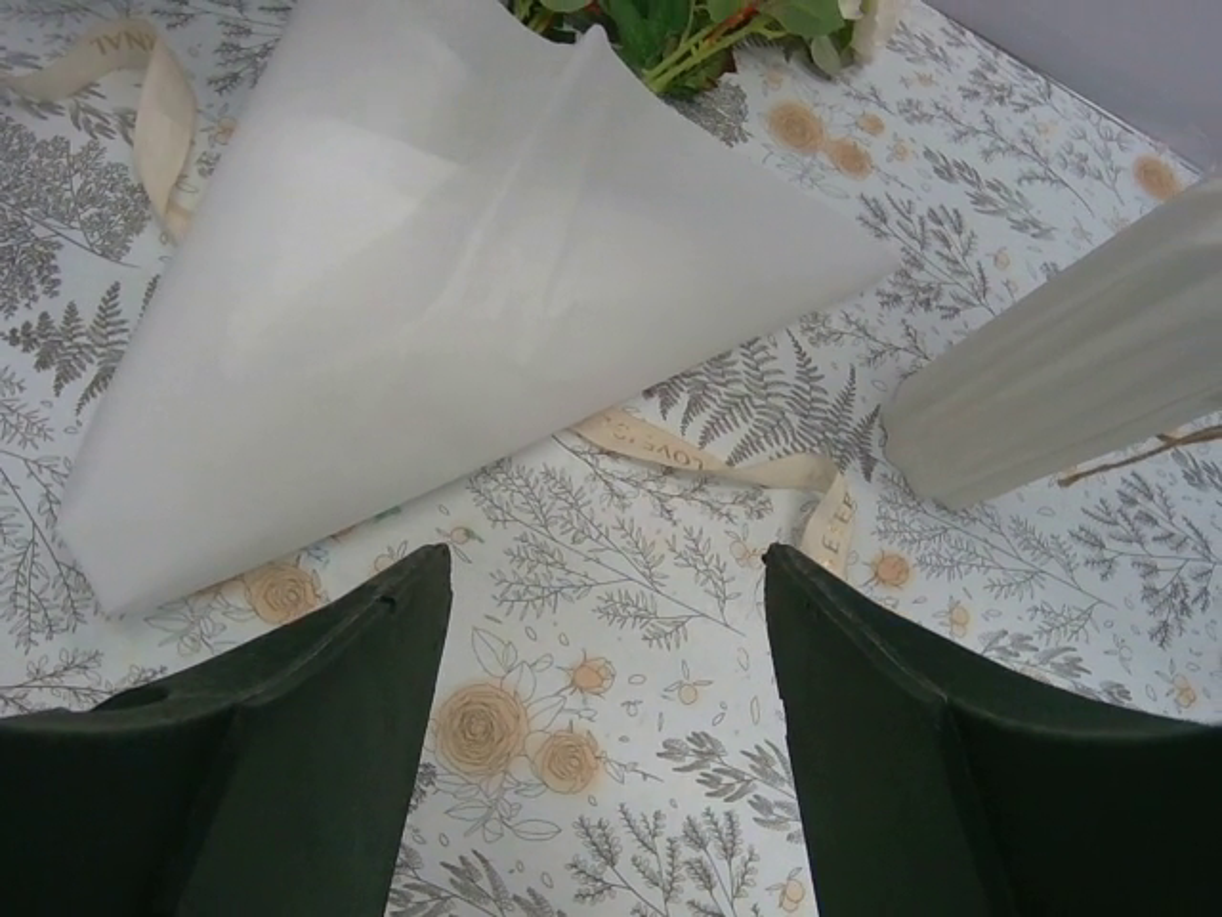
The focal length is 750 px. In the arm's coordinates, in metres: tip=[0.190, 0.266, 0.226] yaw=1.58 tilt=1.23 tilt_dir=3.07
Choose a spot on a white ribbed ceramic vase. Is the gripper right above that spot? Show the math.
White ribbed ceramic vase: pixel (1070, 365)
Spot straight below the gripper: (514, 662)
Offset right in the picture ~ 0.208 m
Offset up in the picture ~ 0.108 m
Picture right, in the arm's axes = (cos(yaw), sin(yaw)) = (cos(1.58), sin(1.58)) = (-0.009, 1.000)
Picture up, in the arm's axes = (-sin(yaw), cos(yaw)) = (-1.000, -0.009)
Move = offset right * picture right + offset up * picture up = 0.208 * (-0.009, 1.000) + 0.108 * (-1.000, -0.009) = (-0.110, 0.207) m
New position = tip + move = (0.190, 0.266) + (-0.110, 0.207) = (0.080, 0.473) m
Distance to move = sqrt((-0.110)**2 + 0.207**2) = 0.234 m
Lined up (within 0.02 m)? 0.234 >= 0.02, so no
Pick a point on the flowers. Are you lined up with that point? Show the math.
Flowers: pixel (707, 29)
Spot straight below the gripper: (514, 662)
Offset right in the picture ~ 0.095 m
Offset up in the picture ~ 0.366 m
Picture right, in the arm's axes = (cos(yaw), sin(yaw)) = (cos(1.58), sin(1.58)) = (-0.009, 1.000)
Picture up, in the arm's axes = (-sin(yaw), cos(yaw)) = (-1.000, -0.009)
Move = offset right * picture right + offset up * picture up = 0.095 * (-0.009, 1.000) + 0.366 * (-1.000, -0.009) = (-0.367, 0.092) m
New position = tip + move = (0.190, 0.266) + (-0.367, 0.092) = (-0.177, 0.358) m
Distance to move = sqrt((-0.367)**2 + 0.092**2) = 0.378 m
Lined up (within 0.02 m)? 0.378 >= 0.02, so no
